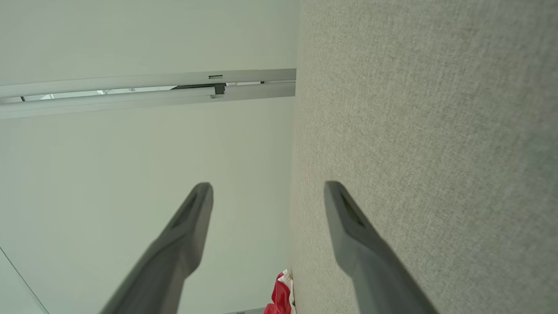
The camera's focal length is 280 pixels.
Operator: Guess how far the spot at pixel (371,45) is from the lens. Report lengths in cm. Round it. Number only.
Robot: 20
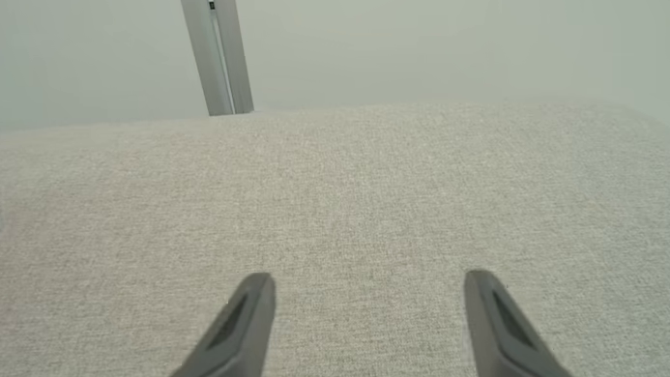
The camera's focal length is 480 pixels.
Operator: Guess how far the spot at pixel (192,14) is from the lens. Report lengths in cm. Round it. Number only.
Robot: 73
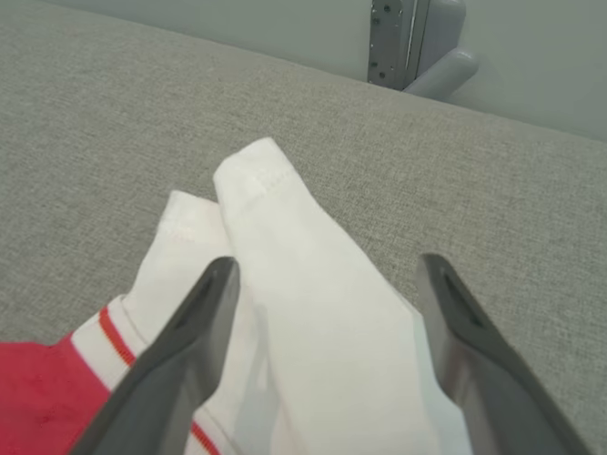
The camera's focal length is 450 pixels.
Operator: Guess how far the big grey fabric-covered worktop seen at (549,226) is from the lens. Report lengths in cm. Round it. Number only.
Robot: 19
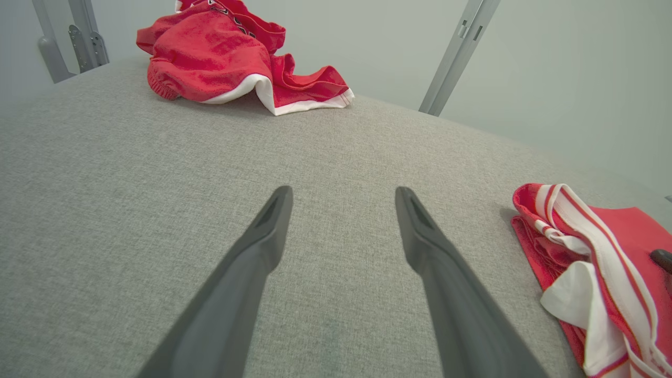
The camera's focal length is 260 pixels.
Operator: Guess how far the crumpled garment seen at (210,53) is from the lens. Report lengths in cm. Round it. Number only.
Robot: 29
